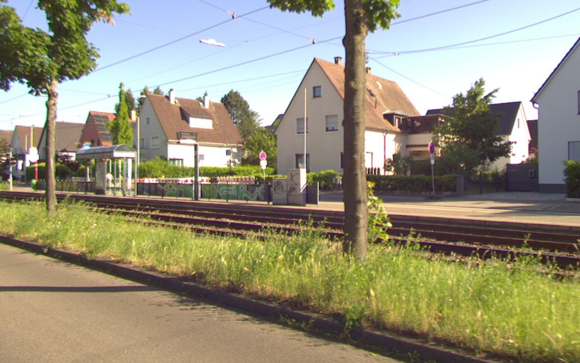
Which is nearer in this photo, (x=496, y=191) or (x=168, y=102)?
(x=496, y=191)

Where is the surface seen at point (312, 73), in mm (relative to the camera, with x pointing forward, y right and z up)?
(40469, 2002, 8999)

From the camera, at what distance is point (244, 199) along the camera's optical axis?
855 inches

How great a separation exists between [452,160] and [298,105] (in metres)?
17.1

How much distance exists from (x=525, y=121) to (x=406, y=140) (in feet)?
88.0

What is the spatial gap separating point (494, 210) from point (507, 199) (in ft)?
19.3

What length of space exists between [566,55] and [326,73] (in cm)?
1918

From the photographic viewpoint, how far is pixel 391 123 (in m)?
41.3

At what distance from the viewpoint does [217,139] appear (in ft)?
204

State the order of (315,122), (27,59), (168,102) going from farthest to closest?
(168,102) → (315,122) → (27,59)

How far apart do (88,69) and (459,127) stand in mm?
25489

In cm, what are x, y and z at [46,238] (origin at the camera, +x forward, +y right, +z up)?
(1056, -515, -116)

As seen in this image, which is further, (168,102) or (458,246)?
(168,102)

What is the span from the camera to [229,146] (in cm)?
6249

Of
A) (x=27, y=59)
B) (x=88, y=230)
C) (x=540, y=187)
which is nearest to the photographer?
(x=88, y=230)

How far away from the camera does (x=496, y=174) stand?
3009 cm

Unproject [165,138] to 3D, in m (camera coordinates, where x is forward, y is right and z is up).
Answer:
(56.55, -14.51, 4.91)

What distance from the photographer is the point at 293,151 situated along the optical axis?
42014mm

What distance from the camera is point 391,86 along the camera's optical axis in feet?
162

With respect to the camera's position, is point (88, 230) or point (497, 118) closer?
point (88, 230)

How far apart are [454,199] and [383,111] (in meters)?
19.2

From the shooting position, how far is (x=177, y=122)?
6002 centimetres

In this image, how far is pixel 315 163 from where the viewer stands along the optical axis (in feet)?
132
